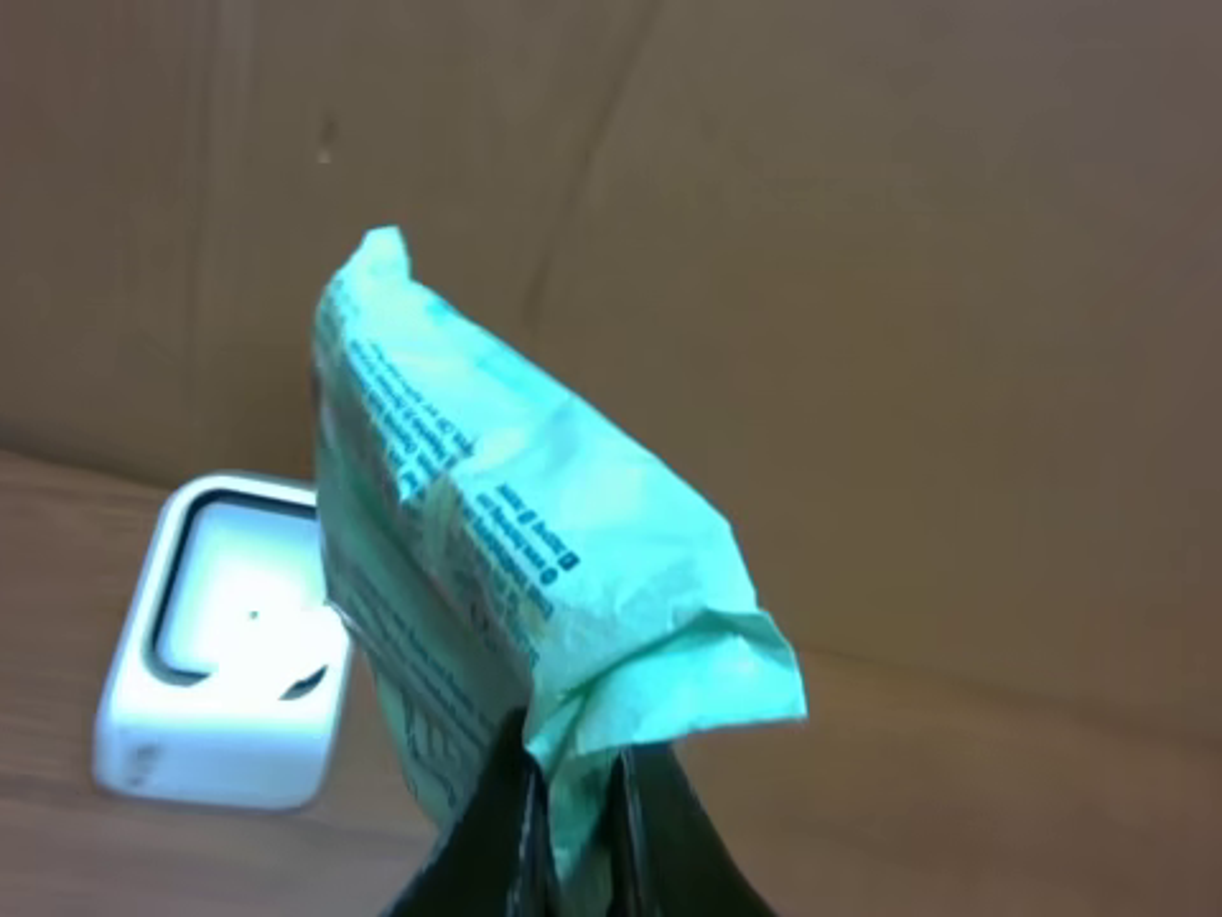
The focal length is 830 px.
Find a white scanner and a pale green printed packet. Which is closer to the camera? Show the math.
White scanner: pixel (230, 635), depth ≈ 34.3 cm
Pale green printed packet: pixel (497, 551), depth ≈ 9.0 cm
Compare the depths: 9.0 < 34.3
Closer: pale green printed packet
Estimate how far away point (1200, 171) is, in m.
0.319
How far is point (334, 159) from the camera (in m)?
0.336
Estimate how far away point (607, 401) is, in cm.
42.1
